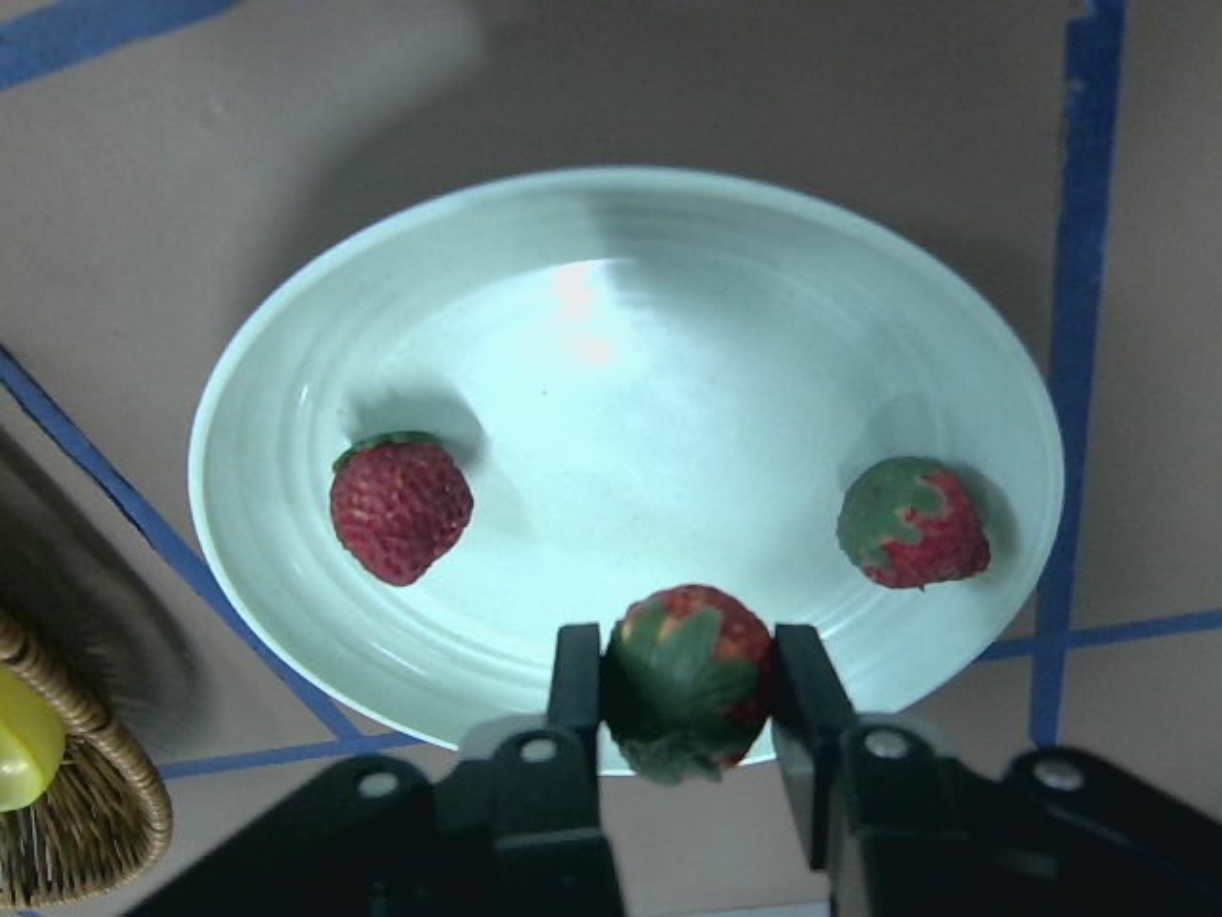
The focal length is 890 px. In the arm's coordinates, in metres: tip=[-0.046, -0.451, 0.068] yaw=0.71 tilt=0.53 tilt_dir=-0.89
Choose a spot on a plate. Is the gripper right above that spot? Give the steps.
Plate: at (659, 362)
Going straight down, the gripper lands at: (690, 672)
Error right in the image ≈ -0.005 m
Error up in the image ≈ 0.022 m
Image right, in the arm's axes = (cos(yaw), sin(yaw)) = (cos(0.71), sin(0.71)) = (0.758, 0.652)
Image up, in the arm's axes = (-sin(yaw), cos(yaw)) = (-0.652, 0.758)
Move = error right × image right + error up × image up = -0.005 × (0.758, 0.652) + 0.022 × (-0.652, 0.758) = (-0.018, 0.013) m
New position = tip + move = (-0.046, -0.451) + (-0.018, 0.013) = (-0.064, -0.438) m
Distance to move = √((-0.018)² + 0.013²) = 0.022 m
Lined up (within 0.02 m)? 0.022 ≥ 0.02, so no
